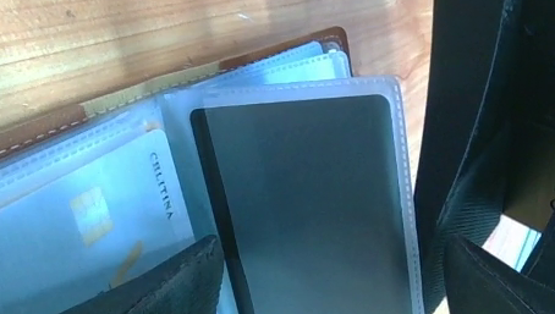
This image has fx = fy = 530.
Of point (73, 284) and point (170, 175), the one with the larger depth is point (170, 175).
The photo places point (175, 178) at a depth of 13.5 centimetres.
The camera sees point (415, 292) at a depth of 13.6 centimetres.
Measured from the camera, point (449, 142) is 14.3 centimetres away.
